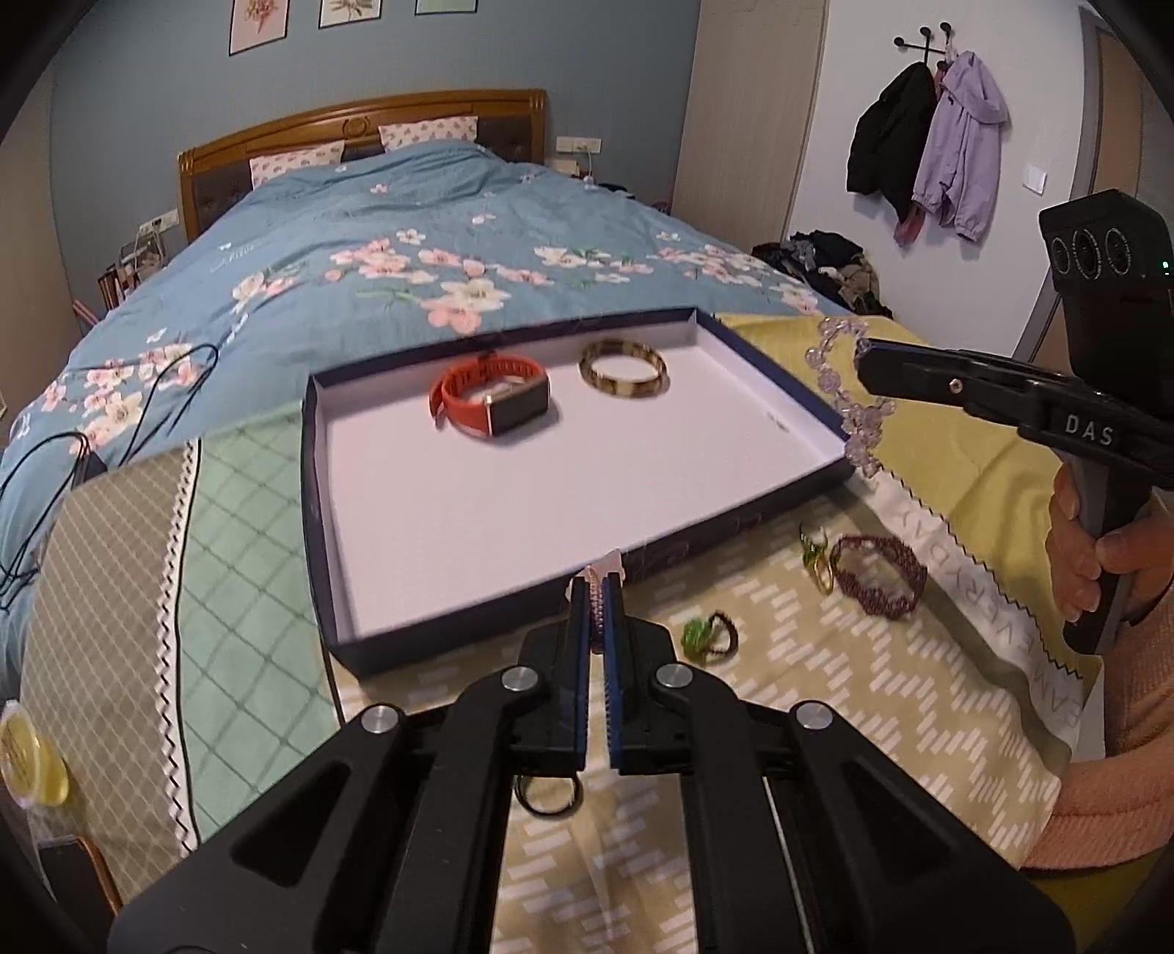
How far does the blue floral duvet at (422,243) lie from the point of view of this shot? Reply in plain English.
Maybe 73.9 cm.
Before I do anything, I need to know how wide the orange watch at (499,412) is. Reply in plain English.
Maybe 7.1 cm.
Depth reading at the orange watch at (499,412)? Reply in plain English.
It's roughly 24.2 cm from the lens.
